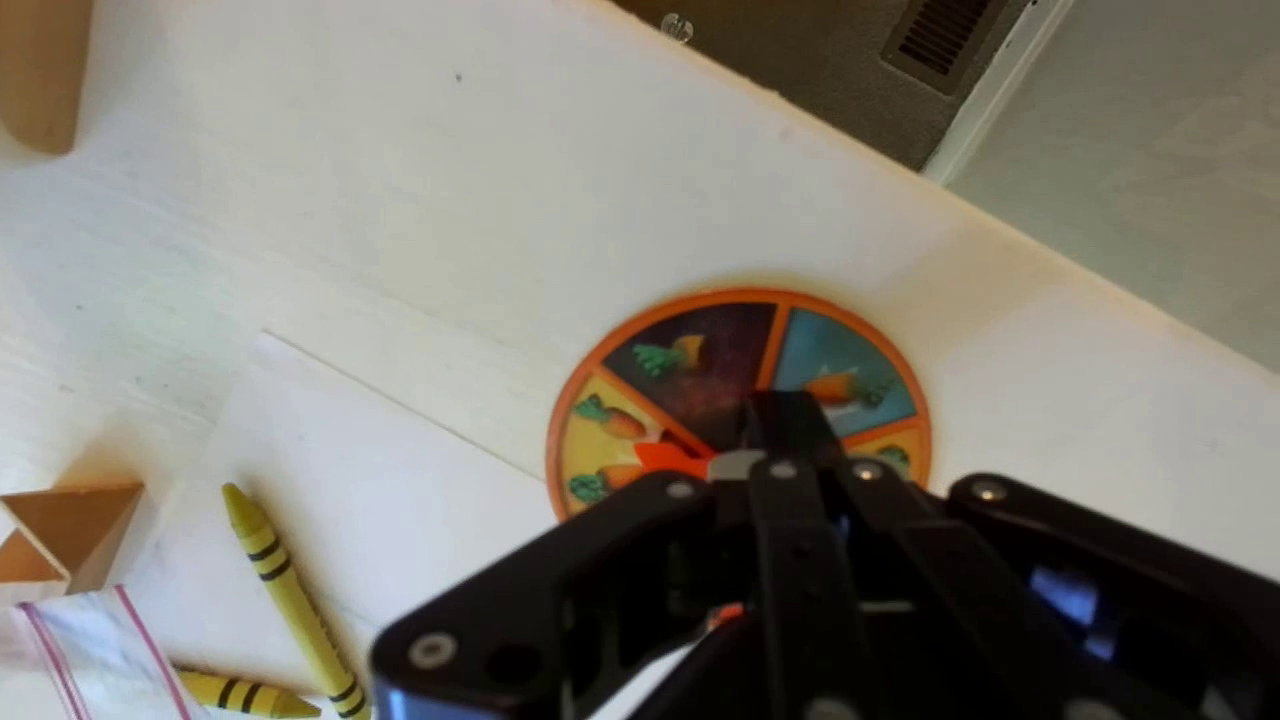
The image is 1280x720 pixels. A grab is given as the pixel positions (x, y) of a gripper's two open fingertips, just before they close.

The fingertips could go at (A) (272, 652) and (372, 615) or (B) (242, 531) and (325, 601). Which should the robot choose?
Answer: A

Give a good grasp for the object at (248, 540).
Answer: [[234, 576], [336, 558]]

